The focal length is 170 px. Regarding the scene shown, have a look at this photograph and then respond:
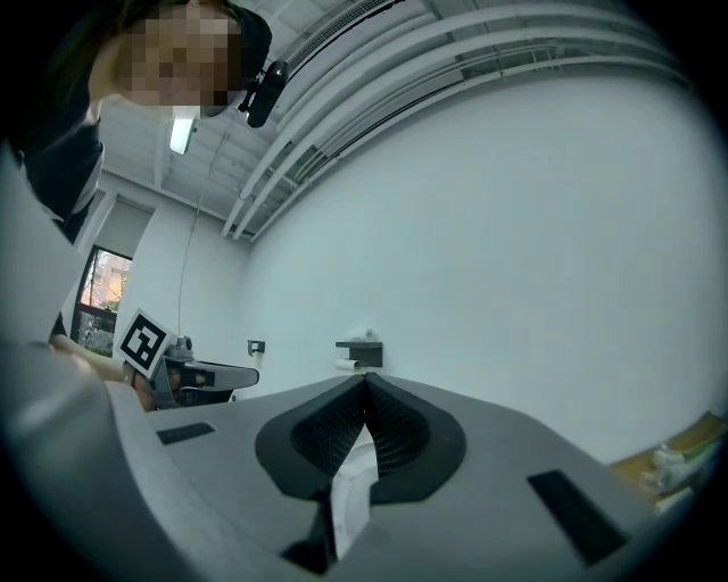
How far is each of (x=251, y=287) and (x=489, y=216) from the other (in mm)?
2252

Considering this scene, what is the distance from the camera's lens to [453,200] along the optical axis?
0.59m

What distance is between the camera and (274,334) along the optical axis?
120.1 centimetres

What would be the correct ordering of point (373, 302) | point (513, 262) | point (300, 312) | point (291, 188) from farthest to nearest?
1. point (291, 188)
2. point (300, 312)
3. point (373, 302)
4. point (513, 262)

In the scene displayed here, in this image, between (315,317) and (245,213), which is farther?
(245,213)

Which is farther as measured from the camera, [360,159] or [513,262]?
[360,159]

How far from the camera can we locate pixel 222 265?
2.02m

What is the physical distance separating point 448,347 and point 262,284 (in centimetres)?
174.6

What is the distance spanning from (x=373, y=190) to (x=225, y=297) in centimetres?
233.3

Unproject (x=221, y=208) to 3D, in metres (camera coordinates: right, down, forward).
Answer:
(-1.977, -1.145, 1.845)

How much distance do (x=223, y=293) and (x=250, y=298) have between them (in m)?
0.65

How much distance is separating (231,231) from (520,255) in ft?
9.72

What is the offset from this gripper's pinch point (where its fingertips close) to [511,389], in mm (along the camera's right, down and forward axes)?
(410, 217, 242)

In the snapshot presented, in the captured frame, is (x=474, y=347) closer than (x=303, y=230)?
Yes

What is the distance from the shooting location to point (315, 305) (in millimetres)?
959

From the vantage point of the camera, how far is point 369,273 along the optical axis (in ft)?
2.53

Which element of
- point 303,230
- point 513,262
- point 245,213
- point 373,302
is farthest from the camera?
point 245,213

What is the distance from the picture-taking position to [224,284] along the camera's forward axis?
2011 mm

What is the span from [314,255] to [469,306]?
94.0 centimetres

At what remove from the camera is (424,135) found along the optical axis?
77.1cm

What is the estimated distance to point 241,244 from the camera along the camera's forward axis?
2.27 m

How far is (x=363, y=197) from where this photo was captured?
0.94 meters

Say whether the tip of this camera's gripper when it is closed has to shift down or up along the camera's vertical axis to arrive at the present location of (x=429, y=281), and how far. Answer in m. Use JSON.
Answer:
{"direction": "up", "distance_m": 0.088}

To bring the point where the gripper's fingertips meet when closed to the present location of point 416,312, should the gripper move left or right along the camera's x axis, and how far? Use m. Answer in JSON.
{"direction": "right", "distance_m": 0.192}

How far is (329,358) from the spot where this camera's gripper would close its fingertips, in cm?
75.8

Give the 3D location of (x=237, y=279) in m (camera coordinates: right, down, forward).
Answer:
(-1.827, -0.174, 2.154)

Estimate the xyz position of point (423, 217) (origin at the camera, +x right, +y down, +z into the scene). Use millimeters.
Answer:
(247, -305, 662)
